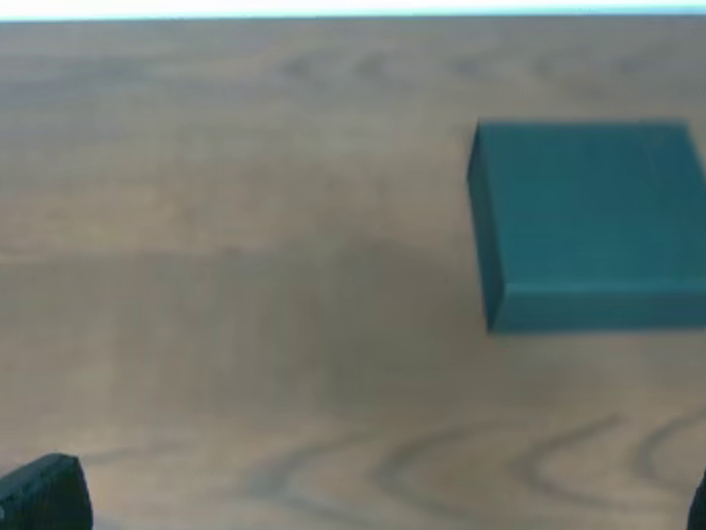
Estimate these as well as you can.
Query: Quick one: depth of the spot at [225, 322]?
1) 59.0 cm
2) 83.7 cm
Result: 1
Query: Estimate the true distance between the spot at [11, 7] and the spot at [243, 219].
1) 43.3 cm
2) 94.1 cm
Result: 1
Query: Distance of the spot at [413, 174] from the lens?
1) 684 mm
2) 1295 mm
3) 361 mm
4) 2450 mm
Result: 1
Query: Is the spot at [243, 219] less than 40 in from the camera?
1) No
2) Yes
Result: 2
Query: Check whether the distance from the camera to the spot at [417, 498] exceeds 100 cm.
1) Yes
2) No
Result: 2
